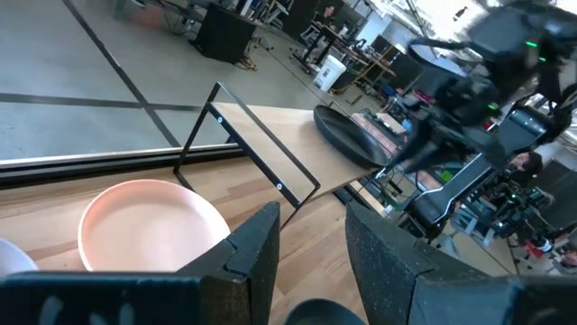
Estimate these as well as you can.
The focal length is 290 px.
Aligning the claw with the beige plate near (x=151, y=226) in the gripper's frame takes 7.7 in left and 6.0 in down.
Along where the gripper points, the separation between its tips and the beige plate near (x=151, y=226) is 9.3 in.
